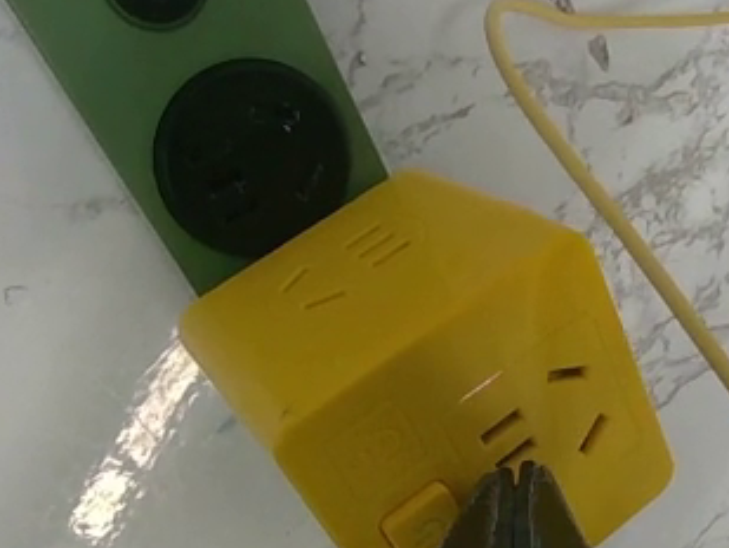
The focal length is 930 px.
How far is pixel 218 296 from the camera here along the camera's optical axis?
0.178m

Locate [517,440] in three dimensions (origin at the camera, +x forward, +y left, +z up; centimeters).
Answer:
(14.7, -2.5, -2.7)

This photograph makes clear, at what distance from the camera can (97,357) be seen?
0.214 metres

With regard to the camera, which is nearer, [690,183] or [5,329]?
[5,329]

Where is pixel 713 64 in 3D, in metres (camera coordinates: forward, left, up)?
(0.247, -0.095, 0.057)

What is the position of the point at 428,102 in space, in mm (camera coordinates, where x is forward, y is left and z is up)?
(223, -16, 40)

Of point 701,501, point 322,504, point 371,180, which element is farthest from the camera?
point 701,501

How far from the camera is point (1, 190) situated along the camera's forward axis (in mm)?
199

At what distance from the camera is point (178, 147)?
17.5cm

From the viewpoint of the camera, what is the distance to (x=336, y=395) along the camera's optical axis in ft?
0.437

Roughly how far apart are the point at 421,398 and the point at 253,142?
65mm

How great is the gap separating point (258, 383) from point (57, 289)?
0.262 ft

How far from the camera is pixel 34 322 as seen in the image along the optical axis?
0.683 ft

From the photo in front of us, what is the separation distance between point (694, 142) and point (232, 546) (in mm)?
165

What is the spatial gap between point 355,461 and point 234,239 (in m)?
0.062

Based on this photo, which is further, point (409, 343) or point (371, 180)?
point (371, 180)

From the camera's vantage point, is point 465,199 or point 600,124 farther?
point 600,124

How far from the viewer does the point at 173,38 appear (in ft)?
0.566

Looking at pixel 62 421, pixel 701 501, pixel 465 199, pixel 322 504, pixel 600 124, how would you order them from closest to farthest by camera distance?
pixel 322 504 → pixel 465 199 → pixel 62 421 → pixel 600 124 → pixel 701 501

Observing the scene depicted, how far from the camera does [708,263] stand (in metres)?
0.266

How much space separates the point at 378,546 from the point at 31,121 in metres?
0.112

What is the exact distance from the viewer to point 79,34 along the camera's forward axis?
0.168 m

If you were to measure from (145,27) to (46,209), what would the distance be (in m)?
0.051
